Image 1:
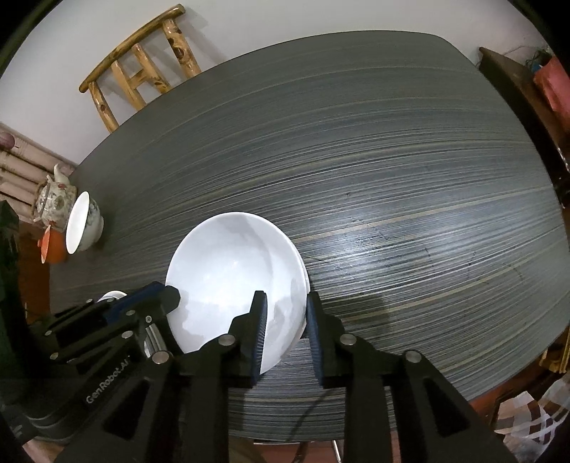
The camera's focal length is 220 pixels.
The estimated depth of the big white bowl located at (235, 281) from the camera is 169 millimetres.
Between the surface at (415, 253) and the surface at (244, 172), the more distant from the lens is the surface at (244, 172).
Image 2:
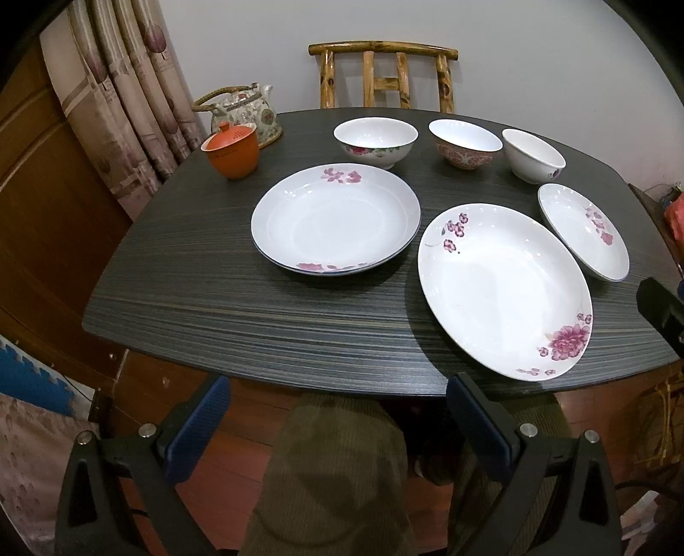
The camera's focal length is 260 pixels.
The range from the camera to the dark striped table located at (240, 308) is 233 millimetres.
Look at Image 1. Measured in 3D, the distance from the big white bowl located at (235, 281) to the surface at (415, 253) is 157 millimetres.
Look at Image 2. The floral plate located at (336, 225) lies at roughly 273 millimetres from the camera.
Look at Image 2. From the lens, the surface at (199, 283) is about 256 millimetres away.
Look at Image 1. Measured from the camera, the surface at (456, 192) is 172 millimetres away.
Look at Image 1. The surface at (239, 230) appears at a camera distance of 156 millimetres.
